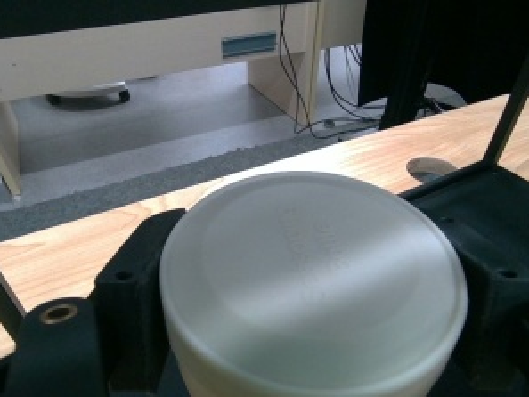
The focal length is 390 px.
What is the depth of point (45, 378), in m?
0.05
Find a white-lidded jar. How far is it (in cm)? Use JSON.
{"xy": [312, 280], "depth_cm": 7.1}
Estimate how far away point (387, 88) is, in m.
1.35
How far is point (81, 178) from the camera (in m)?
1.56
